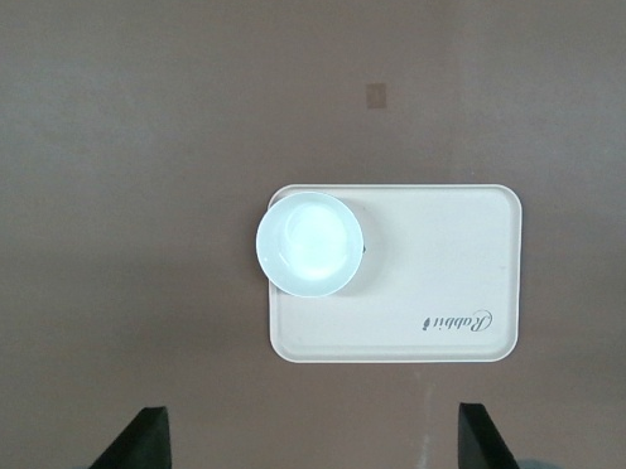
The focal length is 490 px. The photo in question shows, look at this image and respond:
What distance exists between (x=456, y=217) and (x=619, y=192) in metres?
0.202

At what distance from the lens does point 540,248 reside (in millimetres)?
582

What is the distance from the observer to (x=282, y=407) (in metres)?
0.623

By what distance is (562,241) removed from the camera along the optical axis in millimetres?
579

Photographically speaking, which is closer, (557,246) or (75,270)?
(557,246)

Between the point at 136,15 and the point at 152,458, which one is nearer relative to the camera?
the point at 152,458

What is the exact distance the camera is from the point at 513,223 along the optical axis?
579 mm

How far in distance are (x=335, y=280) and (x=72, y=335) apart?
13.39 inches

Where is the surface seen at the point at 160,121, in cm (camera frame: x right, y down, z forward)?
(-18.1, -13.5, 59.7)

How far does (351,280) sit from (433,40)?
302 millimetres

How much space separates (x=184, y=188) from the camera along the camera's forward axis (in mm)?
603

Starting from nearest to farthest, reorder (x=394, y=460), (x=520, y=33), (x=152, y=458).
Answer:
(x=152, y=458), (x=520, y=33), (x=394, y=460)

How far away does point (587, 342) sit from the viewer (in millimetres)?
589

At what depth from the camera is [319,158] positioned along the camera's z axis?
1.930ft

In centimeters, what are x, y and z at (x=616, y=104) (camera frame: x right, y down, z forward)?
(36.4, -15.7, 55.7)

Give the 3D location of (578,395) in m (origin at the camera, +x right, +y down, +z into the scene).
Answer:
(0.337, 0.204, 0.597)

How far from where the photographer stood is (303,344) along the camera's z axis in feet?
2.010

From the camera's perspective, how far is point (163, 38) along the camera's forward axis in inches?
23.08

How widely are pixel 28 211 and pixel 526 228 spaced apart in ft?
2.002

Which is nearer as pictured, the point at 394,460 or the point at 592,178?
the point at 592,178

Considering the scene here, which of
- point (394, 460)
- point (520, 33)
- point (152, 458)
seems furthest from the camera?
point (394, 460)

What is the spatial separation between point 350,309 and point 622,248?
13.58 inches

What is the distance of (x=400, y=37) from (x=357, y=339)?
1.211 feet
